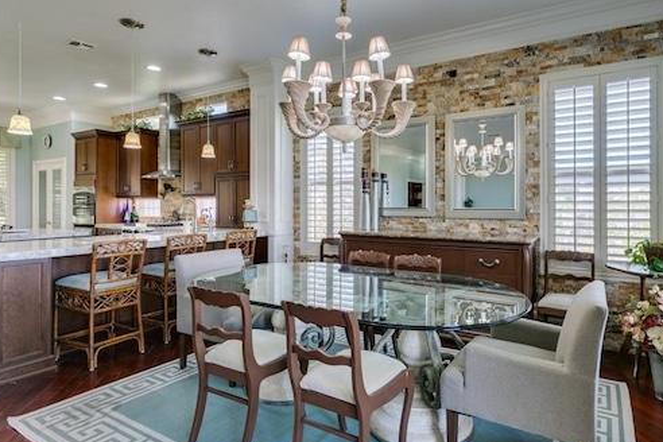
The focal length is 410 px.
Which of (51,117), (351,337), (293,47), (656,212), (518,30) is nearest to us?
(351,337)

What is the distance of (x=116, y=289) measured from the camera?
3575mm

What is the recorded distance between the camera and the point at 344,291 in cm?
270

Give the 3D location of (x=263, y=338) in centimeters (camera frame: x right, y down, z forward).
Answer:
(-38, 68, 249)

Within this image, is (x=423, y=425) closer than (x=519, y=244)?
Yes

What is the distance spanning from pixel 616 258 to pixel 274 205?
12.8 feet

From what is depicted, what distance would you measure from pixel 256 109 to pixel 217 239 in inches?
74.3

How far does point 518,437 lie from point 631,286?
2033mm

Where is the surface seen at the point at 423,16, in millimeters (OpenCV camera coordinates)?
(917, -2014, 3897)

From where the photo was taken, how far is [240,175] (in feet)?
19.7

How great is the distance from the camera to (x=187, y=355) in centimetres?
372

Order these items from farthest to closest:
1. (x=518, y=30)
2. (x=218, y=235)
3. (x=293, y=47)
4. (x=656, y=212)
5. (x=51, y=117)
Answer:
(x=51, y=117), (x=218, y=235), (x=518, y=30), (x=656, y=212), (x=293, y=47)

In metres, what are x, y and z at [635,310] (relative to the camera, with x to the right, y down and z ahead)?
(2.24, 0.66, 2.88)

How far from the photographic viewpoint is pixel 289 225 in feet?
18.7

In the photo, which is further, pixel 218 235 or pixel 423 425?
pixel 218 235

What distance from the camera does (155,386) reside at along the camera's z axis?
10.3 feet

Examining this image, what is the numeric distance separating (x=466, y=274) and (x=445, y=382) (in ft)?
5.99

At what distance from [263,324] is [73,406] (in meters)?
1.35

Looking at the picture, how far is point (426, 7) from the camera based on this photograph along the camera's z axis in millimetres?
3704

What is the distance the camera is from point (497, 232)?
4.07m

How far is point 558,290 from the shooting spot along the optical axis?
12.4 feet

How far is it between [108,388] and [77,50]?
4.18m

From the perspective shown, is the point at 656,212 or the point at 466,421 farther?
the point at 656,212
